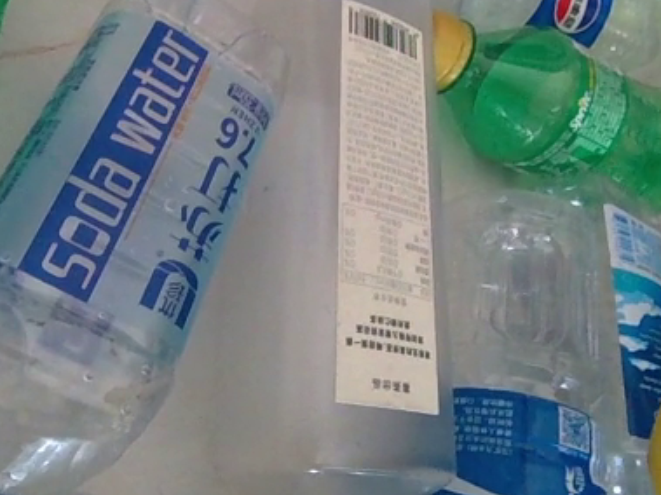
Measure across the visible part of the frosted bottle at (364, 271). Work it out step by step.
True size ≈ 5.8 cm
Opposite edges: (234, 271), (436, 271)
Apparent size = 436 - 234 = 202 px
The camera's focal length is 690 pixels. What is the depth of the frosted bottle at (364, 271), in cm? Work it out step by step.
Depth = focal length * true size / apparent size = 690 * 5.8 / 202 = 19.8 cm
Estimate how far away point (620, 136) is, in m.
0.288
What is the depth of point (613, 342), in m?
0.241
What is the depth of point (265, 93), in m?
0.191
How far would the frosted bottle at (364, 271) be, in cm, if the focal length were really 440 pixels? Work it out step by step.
Depth = focal length * true size / apparent size = 440 * 5.8 / 202 = 12.6 cm
